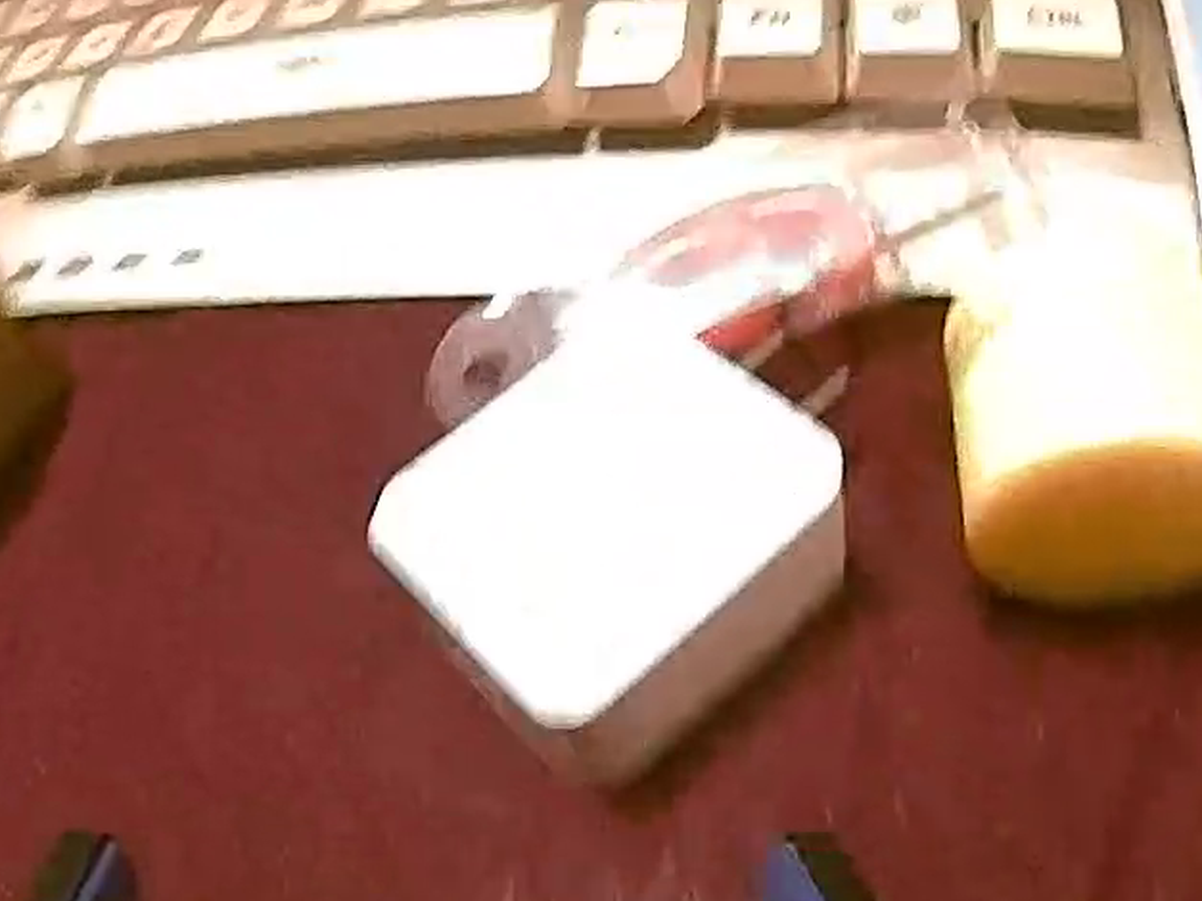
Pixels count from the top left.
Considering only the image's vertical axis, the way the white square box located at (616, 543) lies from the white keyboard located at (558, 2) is down.
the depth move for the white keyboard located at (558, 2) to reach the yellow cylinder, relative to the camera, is closer
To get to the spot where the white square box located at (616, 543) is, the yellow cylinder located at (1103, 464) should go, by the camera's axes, 6 centimetres to the left, 1 centimetre down and 2 centimetres forward.
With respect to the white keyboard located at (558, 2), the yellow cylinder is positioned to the right in the frame.
